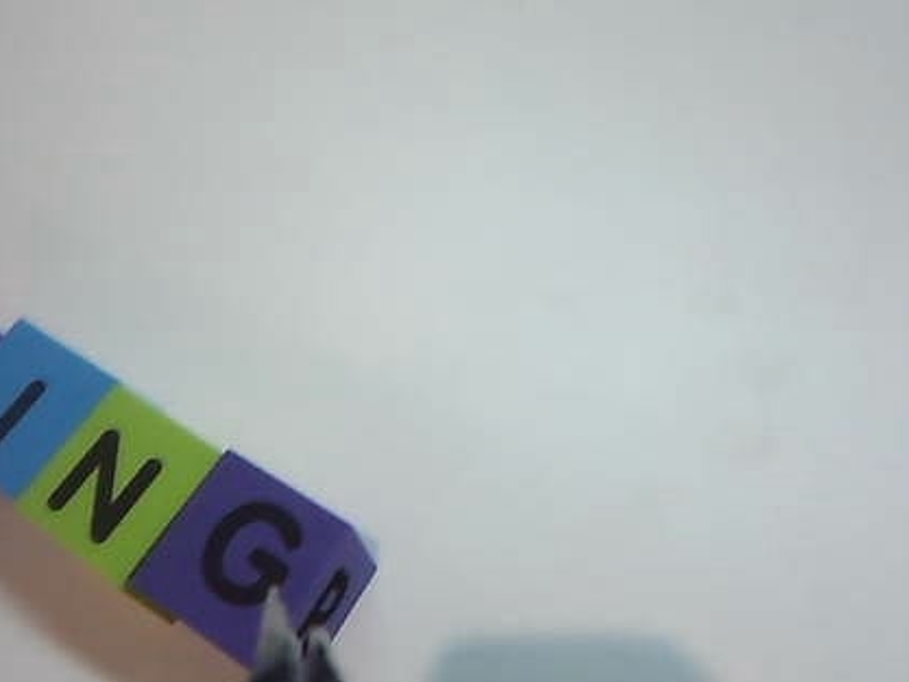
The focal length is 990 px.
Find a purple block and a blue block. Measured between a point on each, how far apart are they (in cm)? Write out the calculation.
Purple block: at (245, 534), depth: about 30.6 cm
Blue block: at (22, 399), depth: about 34.3 cm
Offset across the image: about 9.0 cm
Depth offset = 34.3 - 30.6 = 3.7 cm
Straight-line distance = sqrt(offset across the image^2 + depth offset^2) = sqrt(9.0^2 + 3.7^2) = 9.7 cm
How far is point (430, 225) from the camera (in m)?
0.416
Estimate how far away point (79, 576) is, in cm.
36.0
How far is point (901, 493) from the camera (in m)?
0.333
